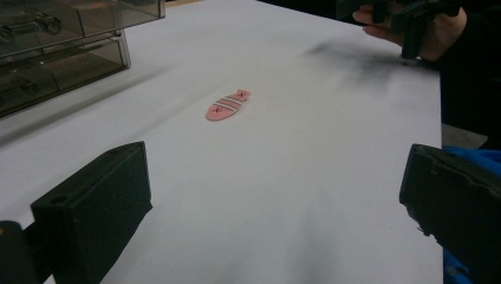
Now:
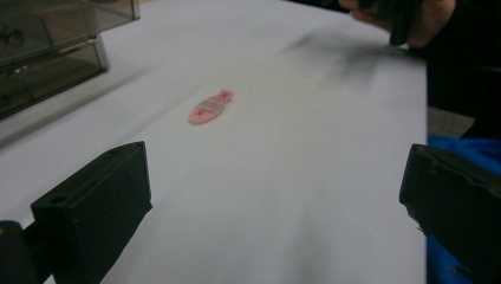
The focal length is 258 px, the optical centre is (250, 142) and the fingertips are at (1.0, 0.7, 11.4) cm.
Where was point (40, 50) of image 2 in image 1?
[72, 40]
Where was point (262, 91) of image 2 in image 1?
[279, 93]
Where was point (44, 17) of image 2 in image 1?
[79, 9]
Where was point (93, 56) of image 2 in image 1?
[116, 53]
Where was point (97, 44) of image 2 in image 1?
[121, 41]
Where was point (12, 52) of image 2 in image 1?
[49, 40]
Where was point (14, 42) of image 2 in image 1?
[53, 29]
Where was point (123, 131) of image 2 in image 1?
[141, 125]
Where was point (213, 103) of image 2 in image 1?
[231, 101]
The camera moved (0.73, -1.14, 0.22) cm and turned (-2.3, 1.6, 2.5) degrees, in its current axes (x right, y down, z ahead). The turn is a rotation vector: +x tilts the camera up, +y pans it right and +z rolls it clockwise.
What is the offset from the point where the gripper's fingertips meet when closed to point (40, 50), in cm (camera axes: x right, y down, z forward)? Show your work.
In image 1: (72, 40)
Lens distortion: small
Without the rotation = (72, 40) rotated by (2.3, -1.6, -2.5) degrees = (53, 34)
Disparity in y = 34 - 50 = -16 px
Pixels from centre = 34 - 142 = -108 px
Depth = (focal length * move down - pixels from centre * move ahead) / disparity = (258 * (-1.14) - (-108) * 0.22) / (-16) = (-294.12 - (-23.76)) / (-16) = -270.36 / (-16) = 16.9 cm
Right of the camera ≈ -13.9 cm
Down from the camera ≈ -6.1 cm
Offset = (right, down, depth) - fingertips = (-13.9, -6.1, 16.9) - (1.0, 0.7, 11.4) = (-14.9, -6.8, 5.5) cm
Is that point where the fingertips would close? no
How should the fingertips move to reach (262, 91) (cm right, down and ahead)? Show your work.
In image 1: (279, 93)
Lens distortion: small
Without the rotation = (279, 93) rotated by (2.3, -1.6, -2.5) degrees = (270, 81)
Disparity in y = 81 - 91 = -10 px
Pixels from centre = 81 - 142 = -61 px
Depth = (focal length * move down - pixels from centre * move ahead) / disparity = (258 * (-1.14) - (-61) * 0.22) / (-10) = (-294.12 - (-13.42)) / (-10) = -280.7 / (-10) = 28.1 cm
Right of the camera = (x - centre x) * depth / focal length = (262 - 250) * 28.1 / 258 = 1.3 cm
Down from the camera = (y - centre y) * depth / focal length = (91 - 142) * 28.1 / 258 = -5.6 cm
Offset = (right, down, depth) - fingertips = (1.3, -5.6, 28.1) - (1.0, 0.7, 11.4) = (0.3, -6.3, 16.7) cm
Is that point where the fingertips would close? no
